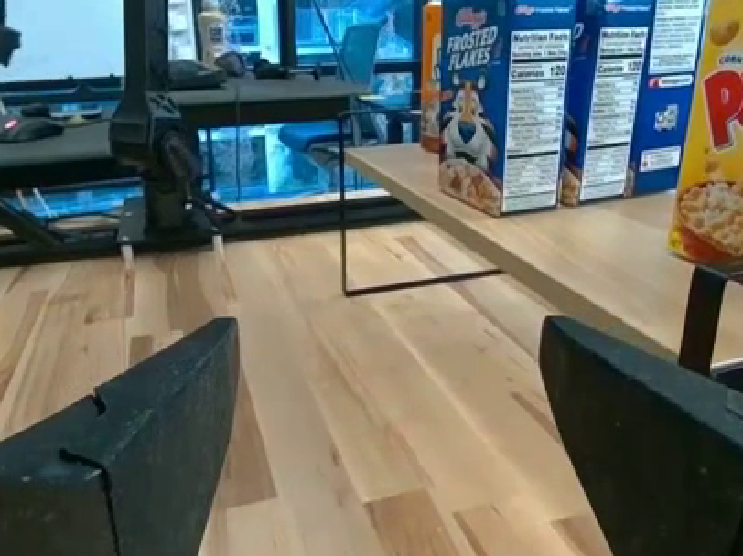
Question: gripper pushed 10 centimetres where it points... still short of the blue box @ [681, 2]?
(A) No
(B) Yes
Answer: (B)

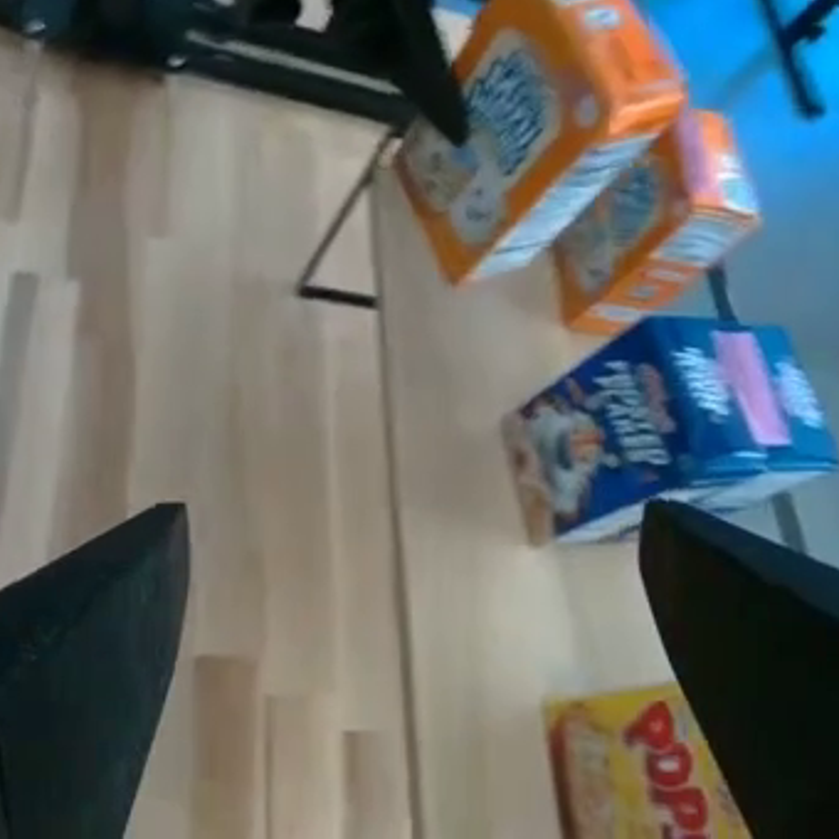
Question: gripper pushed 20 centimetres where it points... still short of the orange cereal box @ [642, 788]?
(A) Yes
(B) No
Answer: (B)

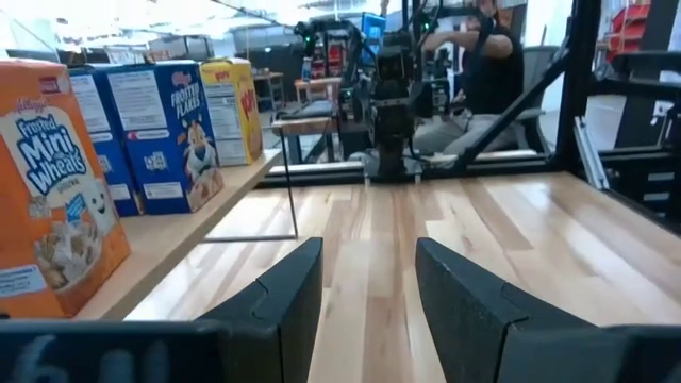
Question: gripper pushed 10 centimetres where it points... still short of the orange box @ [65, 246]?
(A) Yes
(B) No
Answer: (B)

